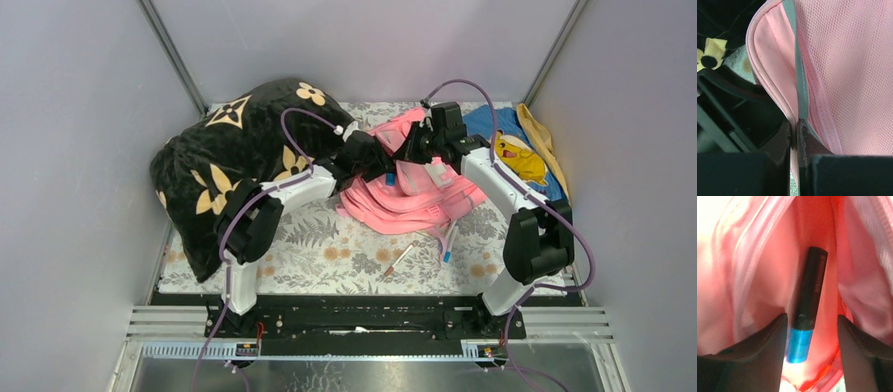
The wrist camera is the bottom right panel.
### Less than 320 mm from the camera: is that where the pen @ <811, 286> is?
Yes

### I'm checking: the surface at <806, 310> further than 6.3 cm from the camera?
Yes

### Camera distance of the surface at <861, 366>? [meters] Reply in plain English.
The surface at <861, 366> appears at a camera distance of 0.072 m.

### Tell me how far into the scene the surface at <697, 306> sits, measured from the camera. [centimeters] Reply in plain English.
Along the camera's viewing axis, the surface at <697, 306> is 12.0 cm out.

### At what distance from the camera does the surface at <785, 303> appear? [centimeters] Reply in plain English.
Looking through the camera, the surface at <785, 303> is about 14.9 cm away.

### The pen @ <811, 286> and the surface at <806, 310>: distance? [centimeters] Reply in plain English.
The surface at <806, 310> lies at a distance from the pen @ <811, 286> of about 2.1 cm.

